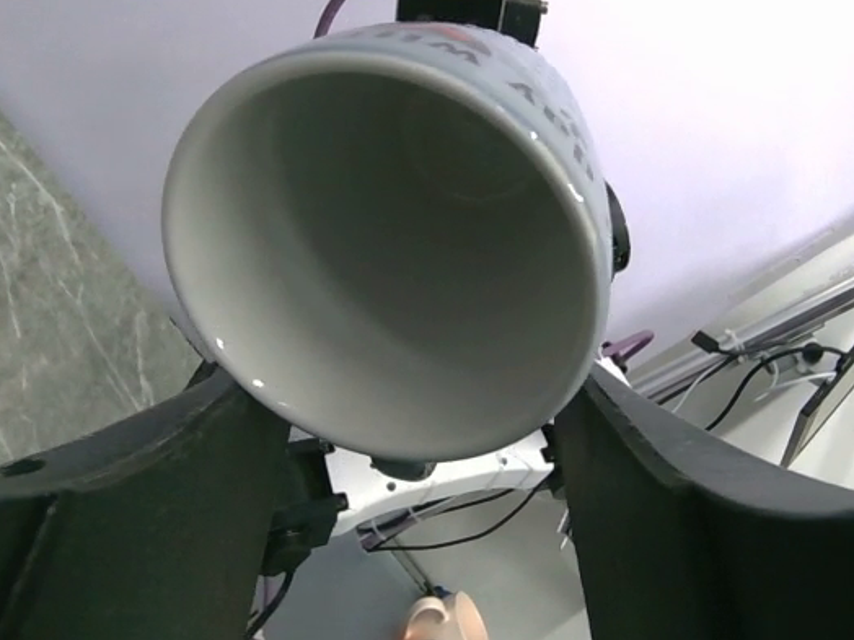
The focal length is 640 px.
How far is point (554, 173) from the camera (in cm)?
7.8
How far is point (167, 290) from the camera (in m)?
0.727
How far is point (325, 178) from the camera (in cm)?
12.4
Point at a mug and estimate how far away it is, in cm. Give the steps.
Pixel: (447, 621)
Edges: (411, 612), (487, 637)
Size in the image = sqrt((487 - 411)^2 + (637 - 612)^2) = 80 px
True size: about 10.2 cm
Distance = focal length * true size / size in the image = 640 * 10.2 / 80 = 81.6 cm
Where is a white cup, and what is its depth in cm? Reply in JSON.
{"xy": [390, 238], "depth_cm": 14.1}
